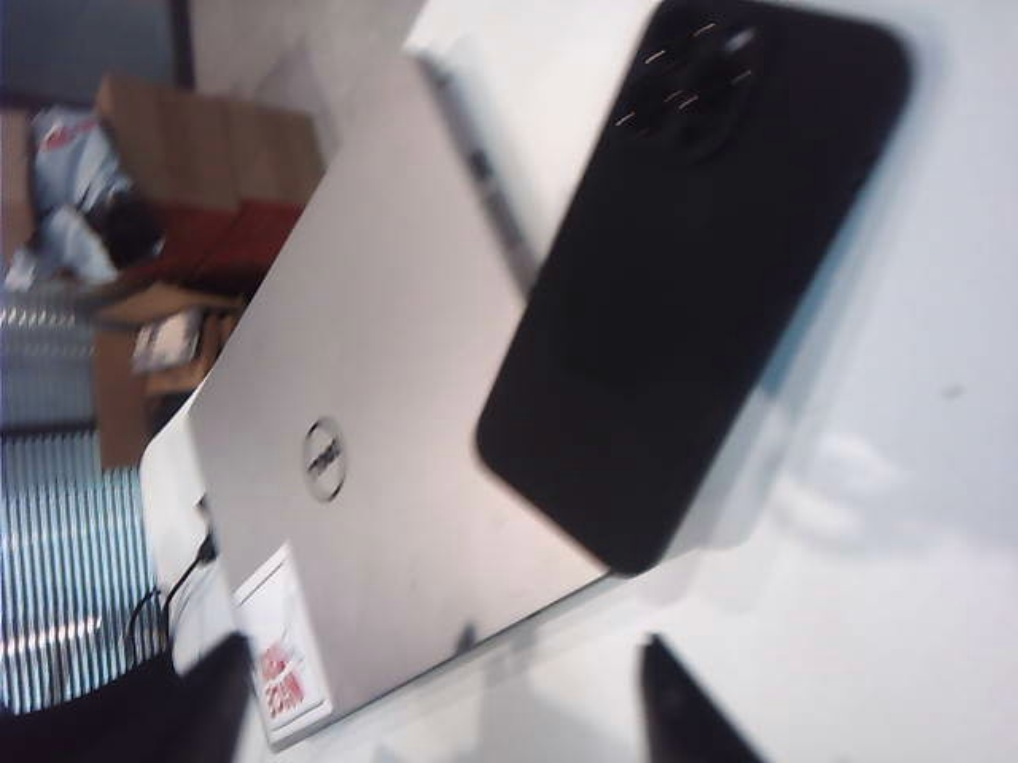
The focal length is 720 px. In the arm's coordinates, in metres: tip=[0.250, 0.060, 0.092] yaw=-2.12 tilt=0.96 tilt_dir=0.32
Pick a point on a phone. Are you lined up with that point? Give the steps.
Phone: pixel (702, 271)
Going straight down, the gripper lands at: (883, 533)
Offset right in the image ≈ -0.042 m
Offset up in the image ≈ 0.070 m
Image right, in the arm's axes = (cos(yaw), sin(yaw)) = (cos(-2.12), sin(-2.12)) = (-0.522, -0.853)
Image up, in the arm's axes = (-sin(yaw), cos(yaw)) = (0.853, -0.522)
Move = offset right × image right + offset up × image up = -0.042 × (-0.522, -0.853) + 0.070 × (0.853, -0.522) = (0.082, -0.001) m
Goal = tip + move = (0.250, 0.060) + (0.082, -0.001) = (0.332, 0.059) m
Length of the move = √(0.082² + (-0.001)²) = 0.082 m
Lined up (within 0.02 m)? 0.082 ≥ 0.02, so no
